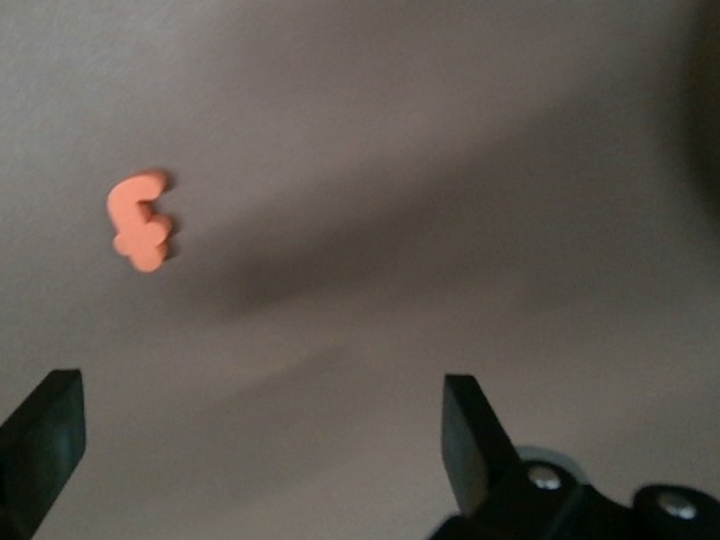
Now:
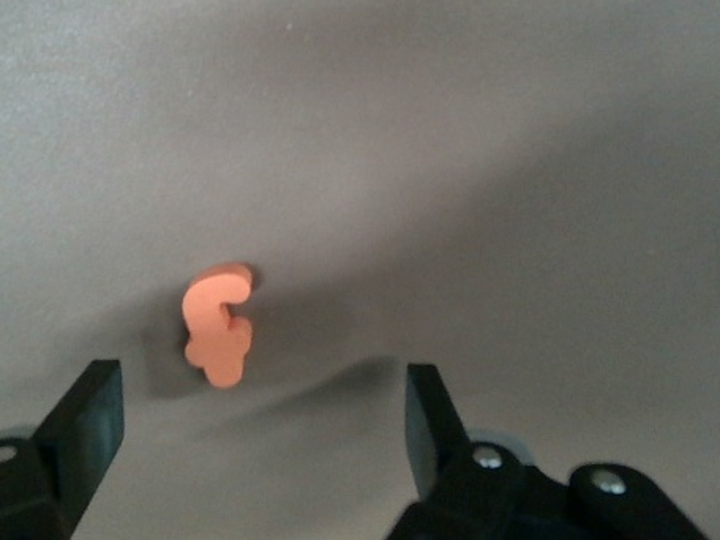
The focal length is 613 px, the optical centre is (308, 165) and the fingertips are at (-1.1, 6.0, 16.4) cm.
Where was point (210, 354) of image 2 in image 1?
[134, 244]
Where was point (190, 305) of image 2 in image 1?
[114, 203]
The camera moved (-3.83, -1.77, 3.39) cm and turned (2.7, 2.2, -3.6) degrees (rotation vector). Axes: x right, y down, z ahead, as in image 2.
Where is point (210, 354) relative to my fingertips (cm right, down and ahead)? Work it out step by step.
In image 1: (134, 244)
Lens distortion: small
Corrected for the turn = (134, 244) rotated by (-2.7, -2.2, 3.6) degrees = (101, 263)
Disparity in x = 101 − 210 = -109 px
Pixels from centre = 101 − 308 = -207 px
Depth = (focal length × move right − pixels from centre × move ahead) ÷ disparity = (613 × (-3.83) − (-207) × 3.39) ÷ (-109) = (-2347.79 − (-701.73)) ÷ (-109) = -1646.06 ÷ (-109) = 15.1 cm
Right of the camera = (x − centre x) × depth ÷ focal length = (210 − 308) × 15.1 ÷ 613 = -2.4 cm
Down from the camera = (y − centre y) × depth ÷ focal length = (354 − 165) × 15.1 ÷ 613 = 4.7 cm
From the fingertips = (right, down, depth) − fingertips = (-2.4, 4.7, 15.1) − (-1.1, 6.0, 16.4) = (-1.3, -1.3, -1.3) cm
Between the fingers? maybe
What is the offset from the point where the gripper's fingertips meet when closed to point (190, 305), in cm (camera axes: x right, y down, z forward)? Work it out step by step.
In image 1: (114, 203)
Lens distortion: small
Corrected for the turn = (114, 203) rotated by (-2.7, -2.2, 3.6) degrees = (84, 220)
Disparity in x = 84 − 190 = -106 px
Pixels from centre = 84 − 308 = -224 px
Depth = (focal length × move right − pixels from centre × move ahead) ÷ disparity = (613 × (-3.83) − (-224) × 3.39) ÷ (-106) = (-2347.79 − (-759.36)) ÷ (-106) = -1588.43 ÷ (-106) = 15.0 cm
Right of the camera = (x − centre x) × depth ÷ focal length = (190 − 308) × 15.0 ÷ 613 = -2.9 cm
Down from the camera = (y − centre y) × depth ÷ focal length = (305 − 165) × 15.0 ÷ 613 = 3.4 cm
From the fingertips = (right, down, depth) − fingertips = (-2.9, 3.4, 15.0) − (-1.1, 6.0, 16.4) = (-1.8, -2.6, -1.4) cm
Between the fingers? no
